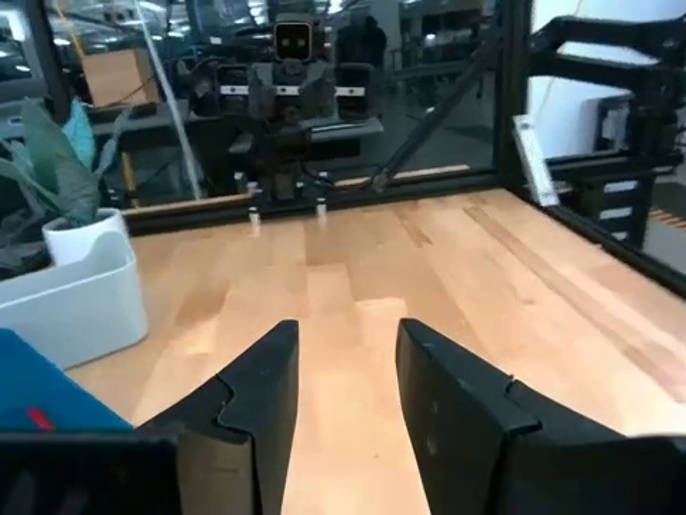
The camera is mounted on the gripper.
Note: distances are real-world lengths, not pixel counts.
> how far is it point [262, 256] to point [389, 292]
0.200 m.
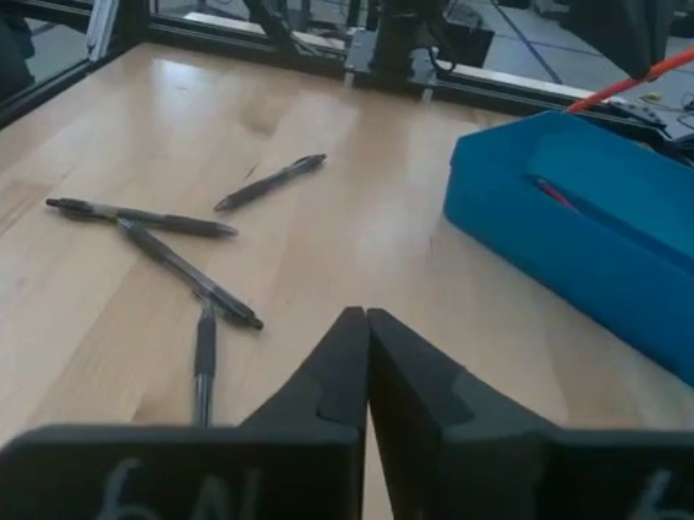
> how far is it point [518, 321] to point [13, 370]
0.313 m.
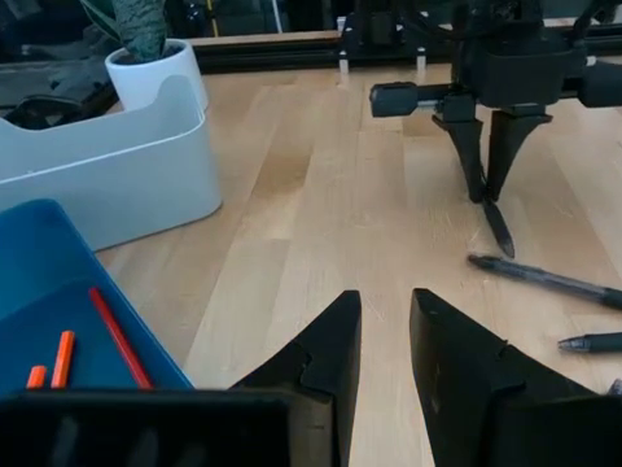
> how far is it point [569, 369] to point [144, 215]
0.317 m.
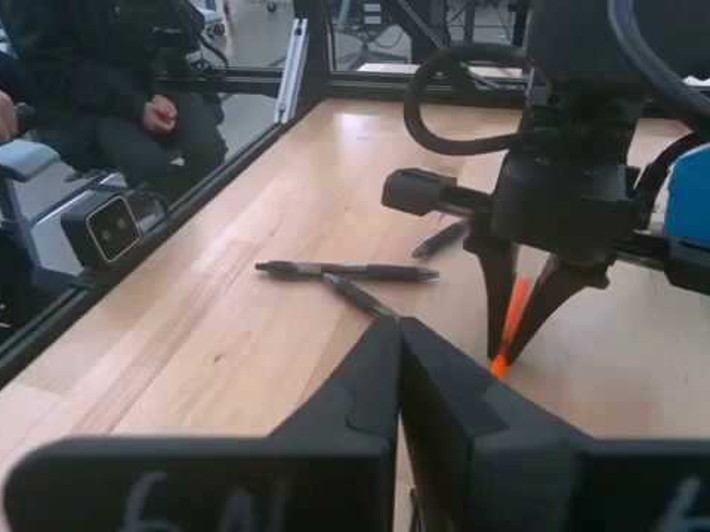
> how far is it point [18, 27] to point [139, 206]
1.367 m.
